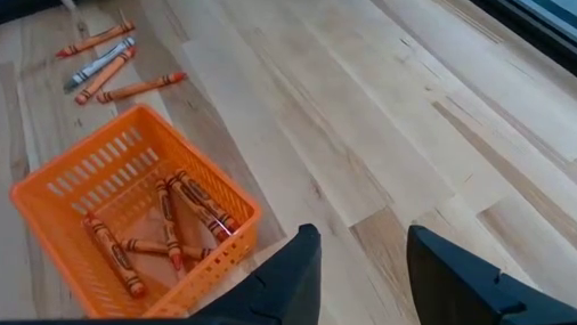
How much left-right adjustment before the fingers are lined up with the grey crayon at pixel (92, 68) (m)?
left: 0.276 metres
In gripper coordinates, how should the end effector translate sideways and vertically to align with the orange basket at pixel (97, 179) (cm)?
left: 20.2 centimetres / down: 5.0 centimetres
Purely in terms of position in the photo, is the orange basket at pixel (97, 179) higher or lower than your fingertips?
higher
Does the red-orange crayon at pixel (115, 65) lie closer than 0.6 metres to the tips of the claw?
yes
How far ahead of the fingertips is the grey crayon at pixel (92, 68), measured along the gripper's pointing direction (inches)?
12.6 inches
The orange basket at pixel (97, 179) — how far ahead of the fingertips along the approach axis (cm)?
18.1 centimetres
